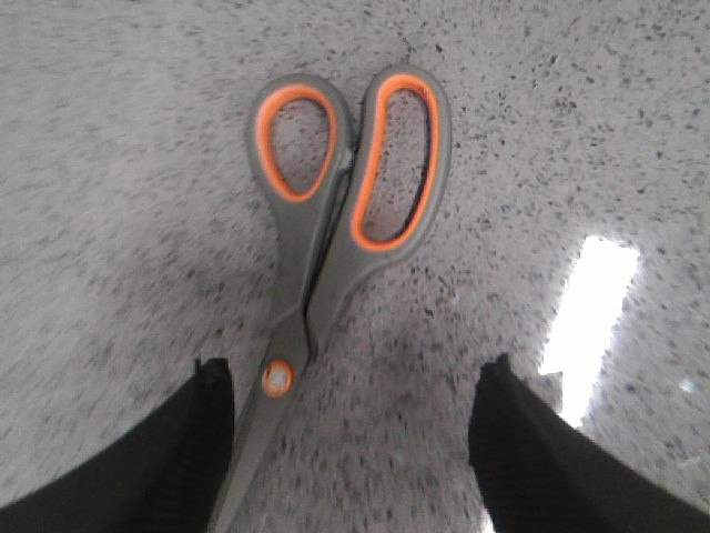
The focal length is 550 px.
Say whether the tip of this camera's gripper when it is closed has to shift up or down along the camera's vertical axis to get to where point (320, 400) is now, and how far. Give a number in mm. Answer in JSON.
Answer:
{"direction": "down", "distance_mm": 24}

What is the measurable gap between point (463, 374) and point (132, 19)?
0.633 ft

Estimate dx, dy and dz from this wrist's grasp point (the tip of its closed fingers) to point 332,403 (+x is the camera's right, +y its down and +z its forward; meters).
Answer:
(-0.008, 0.025, 0.084)

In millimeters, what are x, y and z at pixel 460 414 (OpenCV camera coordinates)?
(37, 60, 194)

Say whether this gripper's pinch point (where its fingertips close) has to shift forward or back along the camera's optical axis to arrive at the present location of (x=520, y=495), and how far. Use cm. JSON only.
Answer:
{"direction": "back", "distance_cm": 2.7}

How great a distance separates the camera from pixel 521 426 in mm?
89

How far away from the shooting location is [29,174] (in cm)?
22.6

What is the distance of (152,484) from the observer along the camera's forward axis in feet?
0.230

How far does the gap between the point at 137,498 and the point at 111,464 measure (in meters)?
0.010

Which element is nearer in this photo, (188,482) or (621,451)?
(188,482)

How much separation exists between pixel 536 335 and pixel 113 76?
0.636ft

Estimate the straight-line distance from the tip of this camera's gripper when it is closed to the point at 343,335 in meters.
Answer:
0.087

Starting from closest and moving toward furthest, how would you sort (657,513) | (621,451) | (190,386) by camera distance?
(657,513), (190,386), (621,451)

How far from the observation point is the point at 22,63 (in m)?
0.232

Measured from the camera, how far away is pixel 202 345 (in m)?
0.209

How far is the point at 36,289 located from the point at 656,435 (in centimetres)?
23.5

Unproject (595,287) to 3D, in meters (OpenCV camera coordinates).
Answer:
(0.083, 0.015, 0.192)

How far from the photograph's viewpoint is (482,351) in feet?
0.639

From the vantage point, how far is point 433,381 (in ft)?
0.644

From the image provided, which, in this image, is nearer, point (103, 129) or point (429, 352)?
point (429, 352)

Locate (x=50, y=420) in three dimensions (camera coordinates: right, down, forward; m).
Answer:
(-0.118, 0.068, 0.214)

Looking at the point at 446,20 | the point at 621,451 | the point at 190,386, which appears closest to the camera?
the point at 190,386

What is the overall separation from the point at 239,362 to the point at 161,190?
0.244 feet

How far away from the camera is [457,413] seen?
19.4 cm

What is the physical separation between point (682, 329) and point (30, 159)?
255 millimetres

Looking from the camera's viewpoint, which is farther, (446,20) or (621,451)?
(446,20)

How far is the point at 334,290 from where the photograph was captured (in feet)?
0.638
